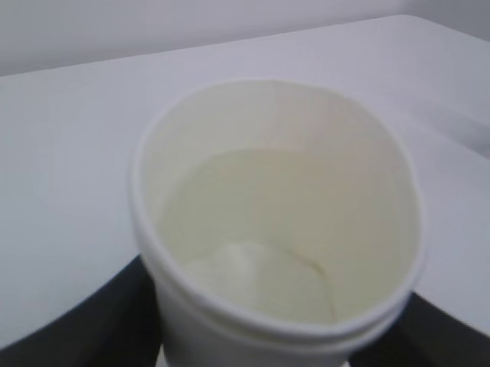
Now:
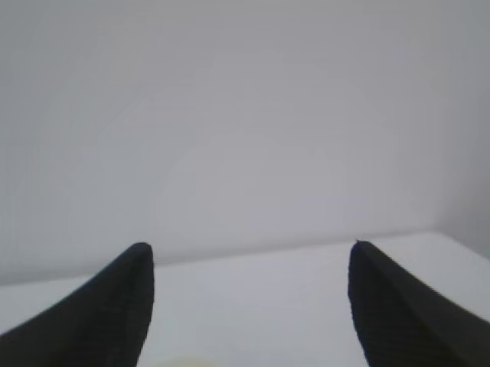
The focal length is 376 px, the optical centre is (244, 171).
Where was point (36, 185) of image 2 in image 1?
out of view
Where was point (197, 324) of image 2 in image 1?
[121, 157]
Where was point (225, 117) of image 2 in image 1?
out of view
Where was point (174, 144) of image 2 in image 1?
out of view
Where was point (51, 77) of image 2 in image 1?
out of view
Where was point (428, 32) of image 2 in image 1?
out of view
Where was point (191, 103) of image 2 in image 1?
out of view
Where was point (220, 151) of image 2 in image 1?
out of view
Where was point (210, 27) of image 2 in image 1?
out of view
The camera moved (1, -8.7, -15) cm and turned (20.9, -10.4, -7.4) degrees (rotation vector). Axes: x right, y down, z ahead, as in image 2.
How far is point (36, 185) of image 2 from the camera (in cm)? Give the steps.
Match in image 1: out of view, so can't triangulate
Depth: about 43.2 cm
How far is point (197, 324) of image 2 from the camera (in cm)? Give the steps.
Match in image 1: (121, 157)
Lens distortion: small
Corrected for the turn = (121, 157) rotated by (-20.9, 10.4, 7.4) degrees = (183, 284)
Disparity in y = 284 - 324 = -40 px
Pixels from centre = 284 - 171 = 113 px
Depth = (focal length * move down - pixels from centre * move ahead) / disparity = (376 * (-8.7) - 113 * (-15)) / (-40) = (-3271.2 - (-1695)) / (-40) = -1576.2 / (-40) = 39.4 cm
